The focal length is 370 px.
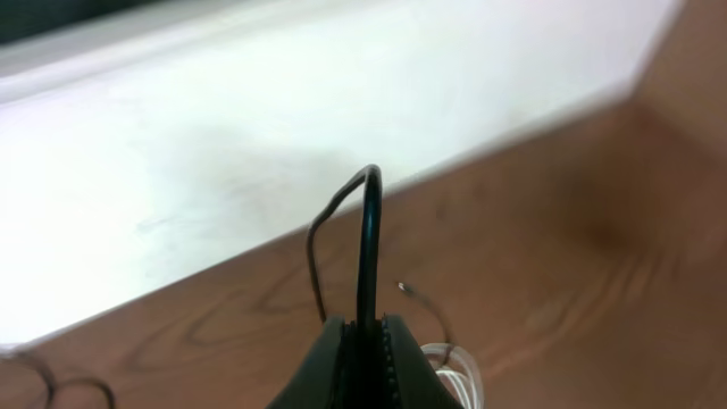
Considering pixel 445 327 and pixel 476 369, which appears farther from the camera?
pixel 445 327

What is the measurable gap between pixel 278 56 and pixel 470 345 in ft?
1.464

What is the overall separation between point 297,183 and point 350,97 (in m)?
0.156

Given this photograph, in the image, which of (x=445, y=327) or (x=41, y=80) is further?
(x=445, y=327)

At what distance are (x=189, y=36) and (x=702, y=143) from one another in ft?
2.907

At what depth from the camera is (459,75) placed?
1.806ft

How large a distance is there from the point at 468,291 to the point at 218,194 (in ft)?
1.279

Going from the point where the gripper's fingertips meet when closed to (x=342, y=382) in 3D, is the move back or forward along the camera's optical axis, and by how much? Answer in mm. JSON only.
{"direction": "back", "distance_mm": 24}

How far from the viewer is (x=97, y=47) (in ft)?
1.083

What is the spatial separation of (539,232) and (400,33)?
1.273ft

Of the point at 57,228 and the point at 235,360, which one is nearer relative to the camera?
the point at 57,228

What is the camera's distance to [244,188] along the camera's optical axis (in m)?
0.520

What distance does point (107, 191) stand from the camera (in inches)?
16.76

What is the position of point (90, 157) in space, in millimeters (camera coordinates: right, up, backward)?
(-294, 51, -389)

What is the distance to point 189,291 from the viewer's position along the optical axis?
0.590 metres

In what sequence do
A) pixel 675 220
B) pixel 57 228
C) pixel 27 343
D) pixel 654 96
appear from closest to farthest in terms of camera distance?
pixel 57 228 < pixel 27 343 < pixel 675 220 < pixel 654 96

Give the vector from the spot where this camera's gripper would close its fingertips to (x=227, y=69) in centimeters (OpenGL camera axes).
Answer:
(-14.6, 17.7, -29.3)

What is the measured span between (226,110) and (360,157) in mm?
223

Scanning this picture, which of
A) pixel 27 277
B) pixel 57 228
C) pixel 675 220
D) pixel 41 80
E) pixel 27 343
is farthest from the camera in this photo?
pixel 675 220

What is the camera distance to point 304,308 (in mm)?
561

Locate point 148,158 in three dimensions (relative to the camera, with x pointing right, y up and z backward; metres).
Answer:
(-0.250, 0.053, -0.420)

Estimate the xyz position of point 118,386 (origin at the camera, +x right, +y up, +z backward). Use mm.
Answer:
(-347, -255, -511)

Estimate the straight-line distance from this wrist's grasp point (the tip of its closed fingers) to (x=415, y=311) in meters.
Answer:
0.473

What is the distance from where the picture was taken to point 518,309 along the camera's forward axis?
53.7cm

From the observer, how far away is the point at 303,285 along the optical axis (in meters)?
0.582

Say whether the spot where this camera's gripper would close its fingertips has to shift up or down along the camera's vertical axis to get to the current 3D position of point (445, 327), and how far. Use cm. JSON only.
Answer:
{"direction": "down", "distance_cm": 14.2}

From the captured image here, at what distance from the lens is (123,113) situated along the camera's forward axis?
371 millimetres
